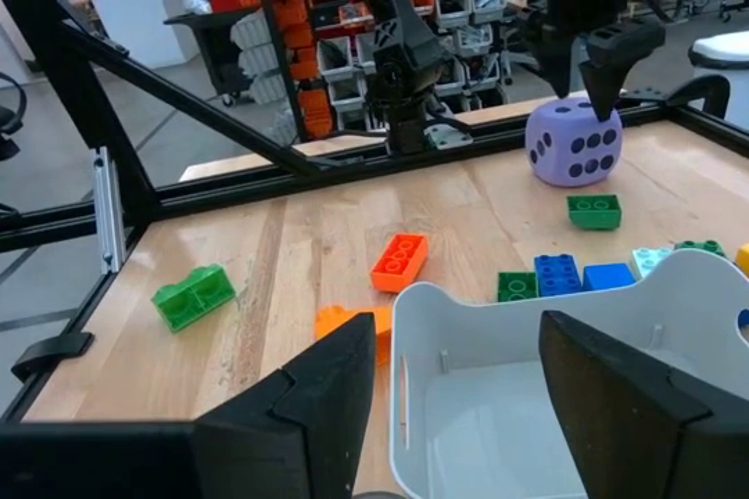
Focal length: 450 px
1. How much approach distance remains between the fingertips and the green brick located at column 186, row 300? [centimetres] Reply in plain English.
Only counting the approach direction, the green brick located at column 186, row 300 is forward of the fingertip plane by 26.1 centimetres.
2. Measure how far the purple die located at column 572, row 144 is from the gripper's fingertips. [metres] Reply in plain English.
The gap between the jaw tips and the purple die located at column 572, row 144 is about 0.408 metres.
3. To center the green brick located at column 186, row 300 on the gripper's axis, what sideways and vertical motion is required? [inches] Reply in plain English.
To line the gripper up with the green brick located at column 186, row 300 in its own frame, it should move 8.4 inches to the left and 4.9 inches down.
